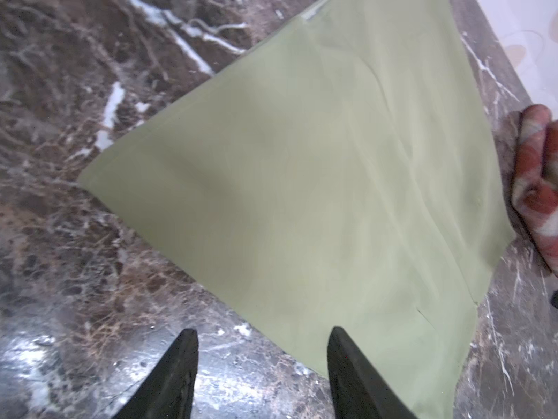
**camera to the spot at (x=233, y=380) distance pls**
157 millimeters

**Kindly provide the distance between the spot at (x=99, y=63) and the spot at (x=266, y=303).**
177 millimeters

**depth of the spot at (x=106, y=272)**
123 millimeters

**Relative to the camera, is the spot at (x=99, y=63) nearer than the spot at (x=266, y=303)?**
Yes

**Give me the range from the camera to the spot at (x=100, y=37).**
127 millimeters

